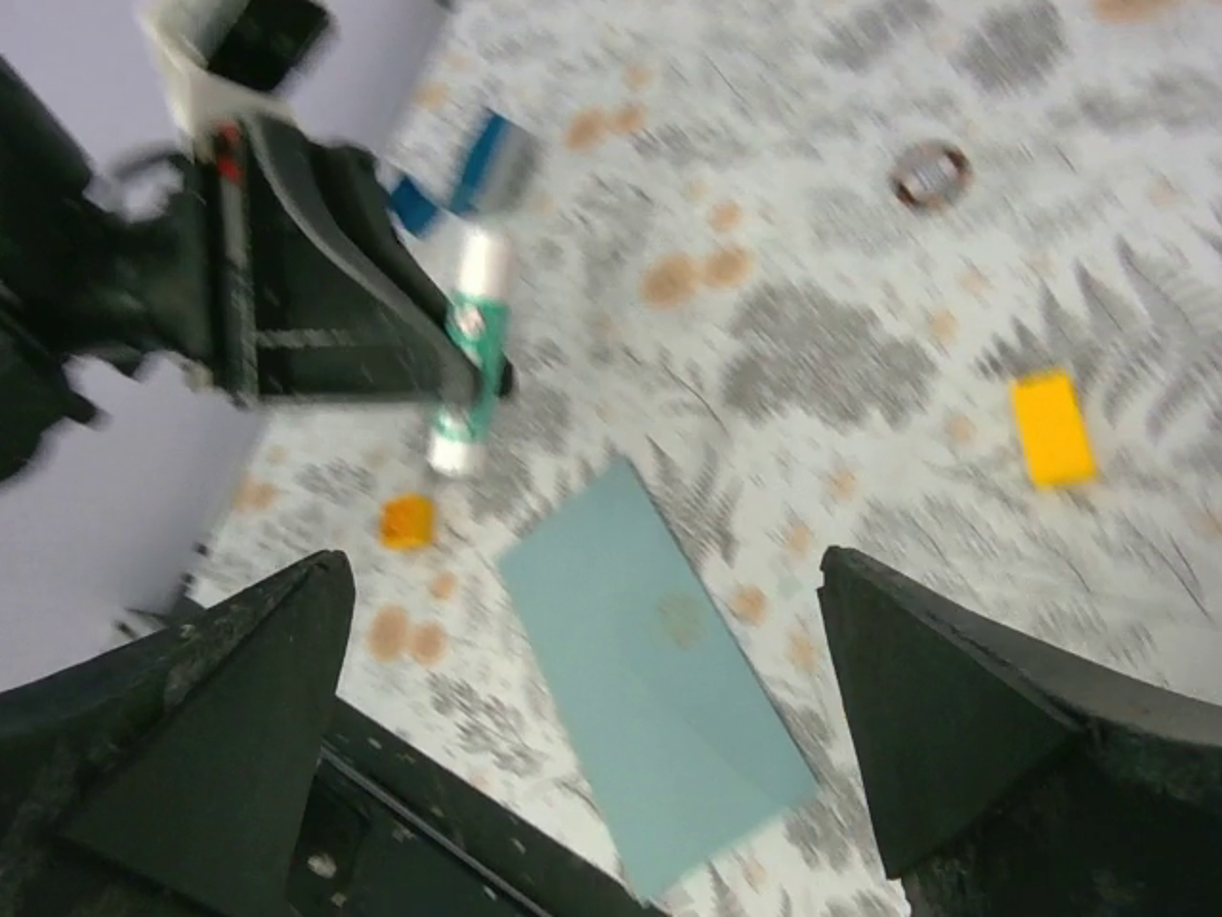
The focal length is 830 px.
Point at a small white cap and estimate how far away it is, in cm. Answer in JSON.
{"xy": [487, 253], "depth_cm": 26.9}
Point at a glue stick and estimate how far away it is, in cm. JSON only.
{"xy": [476, 319], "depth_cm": 27.2}
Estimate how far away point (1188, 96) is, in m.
0.39
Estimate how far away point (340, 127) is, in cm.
84.6
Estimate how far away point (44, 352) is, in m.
0.31
